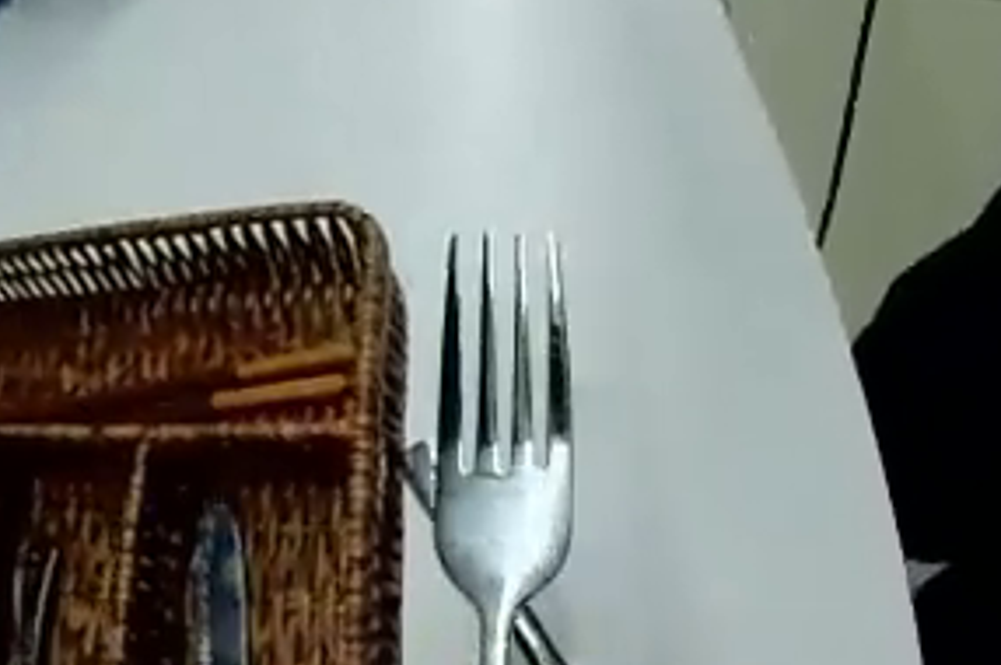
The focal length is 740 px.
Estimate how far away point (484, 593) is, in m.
0.13
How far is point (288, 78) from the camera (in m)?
0.41
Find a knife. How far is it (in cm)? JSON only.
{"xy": [222, 565], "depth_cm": 25.3}
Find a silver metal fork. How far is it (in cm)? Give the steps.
Location: (509, 495)
Edge pixels: (439, 476), (568, 476)
Apparent size = 568 - 439 = 129 px
Actual size ≈ 2.4 cm
Depth = focal length · actual size / apparent size = 740 · 2.4 / 129 = 13.8 cm
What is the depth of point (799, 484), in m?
0.27
